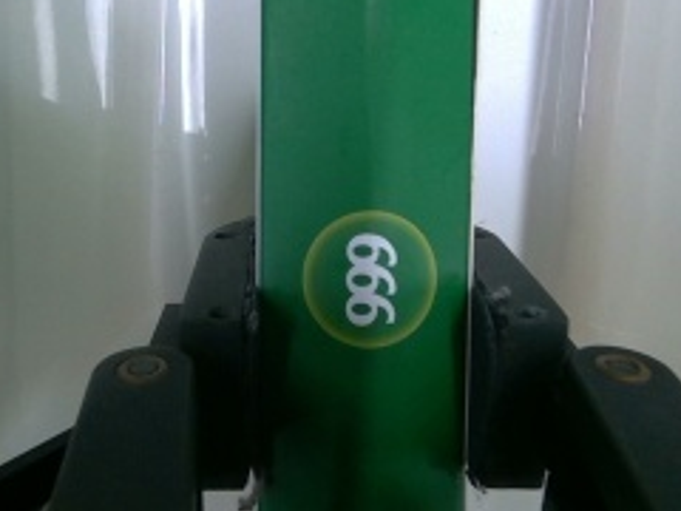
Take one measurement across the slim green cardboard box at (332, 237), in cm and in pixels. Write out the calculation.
True size: about 2.8 cm
Endpoints: (259, 236), (469, 240)
Size in the image = sqrt((469 - 259)^2 + (240 - 236)^2) = 210 px
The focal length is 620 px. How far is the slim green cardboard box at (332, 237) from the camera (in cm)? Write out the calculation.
Distance = focal length * true size / size in the image = 620 * 2.8 / 210 = 8.3 cm
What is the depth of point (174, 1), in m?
0.214
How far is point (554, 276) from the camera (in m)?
0.227
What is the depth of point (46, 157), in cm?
21.7
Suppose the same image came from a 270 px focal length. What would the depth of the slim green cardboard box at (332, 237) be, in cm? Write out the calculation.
Distance = focal length * true size / size in the image = 270 * 2.8 / 210 = 3.6 cm
